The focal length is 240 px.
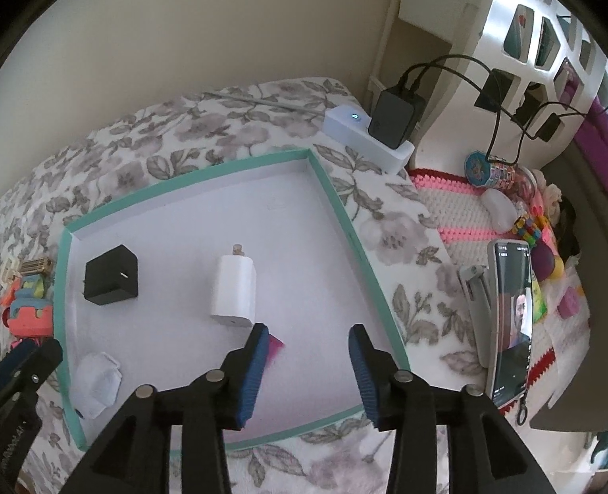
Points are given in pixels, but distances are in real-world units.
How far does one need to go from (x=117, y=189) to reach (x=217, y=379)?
287 mm

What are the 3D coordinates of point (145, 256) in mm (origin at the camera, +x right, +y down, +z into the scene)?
(-151, 7, 197)

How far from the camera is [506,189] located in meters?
0.28

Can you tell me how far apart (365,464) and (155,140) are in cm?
44.4

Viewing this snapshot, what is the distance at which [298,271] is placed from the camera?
20.3cm

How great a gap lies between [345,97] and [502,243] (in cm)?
33.3

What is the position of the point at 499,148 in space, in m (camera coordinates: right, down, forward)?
(0.314, -0.169, 0.278)

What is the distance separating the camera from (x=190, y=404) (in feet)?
0.19

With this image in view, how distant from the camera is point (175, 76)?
0.32 meters

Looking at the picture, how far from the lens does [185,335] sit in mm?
169

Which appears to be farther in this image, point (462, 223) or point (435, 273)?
point (462, 223)

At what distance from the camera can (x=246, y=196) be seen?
0.23 m

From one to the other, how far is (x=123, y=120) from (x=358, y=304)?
48.4 cm

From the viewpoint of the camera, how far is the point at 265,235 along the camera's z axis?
21.7 centimetres

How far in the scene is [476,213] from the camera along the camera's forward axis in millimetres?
284

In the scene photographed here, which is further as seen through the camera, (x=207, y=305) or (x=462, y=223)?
(x=462, y=223)

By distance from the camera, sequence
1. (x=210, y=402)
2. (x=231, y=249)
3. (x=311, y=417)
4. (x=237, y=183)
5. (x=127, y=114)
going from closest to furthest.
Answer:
(x=210, y=402) → (x=311, y=417) → (x=231, y=249) → (x=237, y=183) → (x=127, y=114)

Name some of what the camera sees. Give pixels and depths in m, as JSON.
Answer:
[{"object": "white charger block", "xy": [235, 291], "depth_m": 0.148}]
